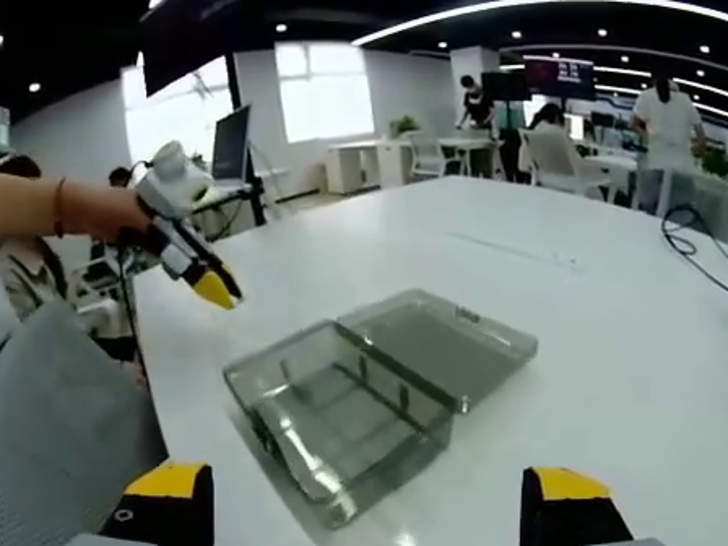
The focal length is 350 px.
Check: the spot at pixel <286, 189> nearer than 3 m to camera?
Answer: no
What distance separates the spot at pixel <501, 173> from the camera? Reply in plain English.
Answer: The camera is 3.88 m from the spot at pixel <501, 173>.
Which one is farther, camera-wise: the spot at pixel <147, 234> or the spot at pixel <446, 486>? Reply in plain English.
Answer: That's the spot at pixel <147, 234>.
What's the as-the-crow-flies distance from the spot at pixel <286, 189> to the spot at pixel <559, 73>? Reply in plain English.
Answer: It's about 4.08 m.
